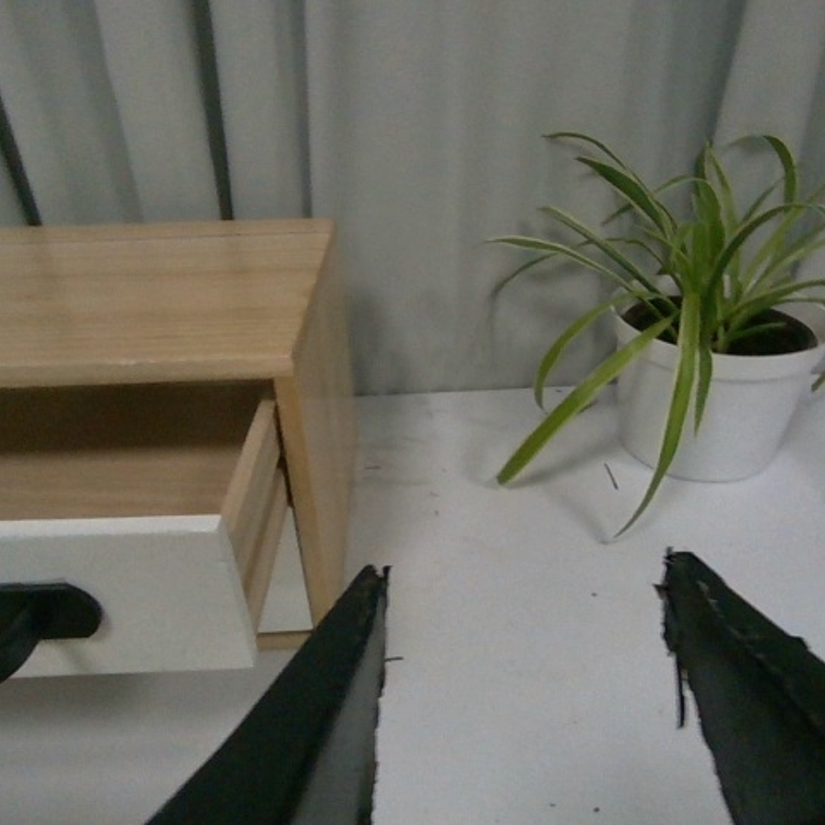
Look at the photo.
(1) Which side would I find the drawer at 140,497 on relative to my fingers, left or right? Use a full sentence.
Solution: With respect to the fingers, the drawer at 140,497 is located on the left.
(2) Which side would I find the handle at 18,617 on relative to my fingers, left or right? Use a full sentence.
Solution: With respect to the fingers, the handle at 18,617 is located on the left.
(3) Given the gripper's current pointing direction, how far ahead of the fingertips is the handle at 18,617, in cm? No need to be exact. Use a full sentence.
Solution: Ignoring sideways offset, the handle at 18,617 is ahead of the fingertips along the tool axis by 10 centimeters.
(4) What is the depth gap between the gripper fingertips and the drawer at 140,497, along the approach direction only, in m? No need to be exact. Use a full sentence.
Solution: Looking down the gripper's axis, the fingertips are behind the drawer at 140,497 by 0.22 meters.
